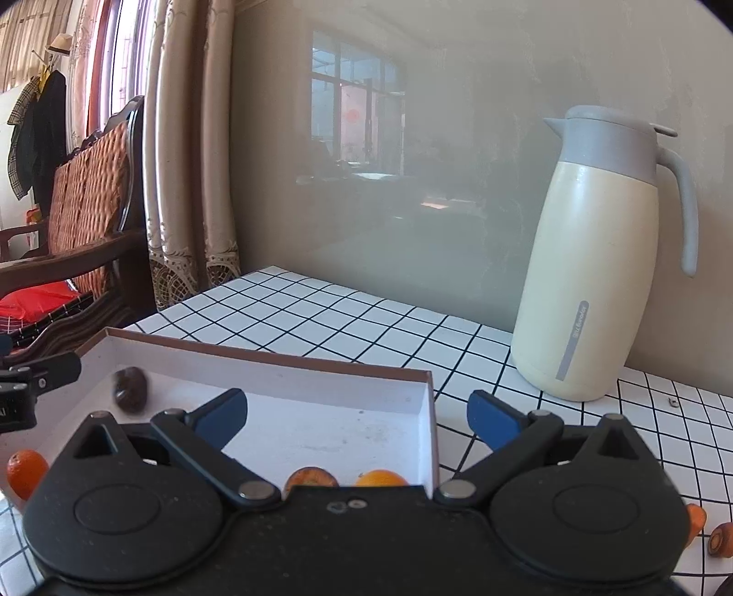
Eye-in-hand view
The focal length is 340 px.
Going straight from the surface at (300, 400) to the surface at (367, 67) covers 45.4 centimetres.
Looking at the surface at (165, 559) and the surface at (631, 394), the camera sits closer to the surface at (165, 559).
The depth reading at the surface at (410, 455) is 23.7 centimetres.
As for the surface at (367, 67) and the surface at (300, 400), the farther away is the surface at (367, 67).
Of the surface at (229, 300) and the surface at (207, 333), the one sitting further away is the surface at (229, 300).
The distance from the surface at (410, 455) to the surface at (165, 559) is 22.4 centimetres.
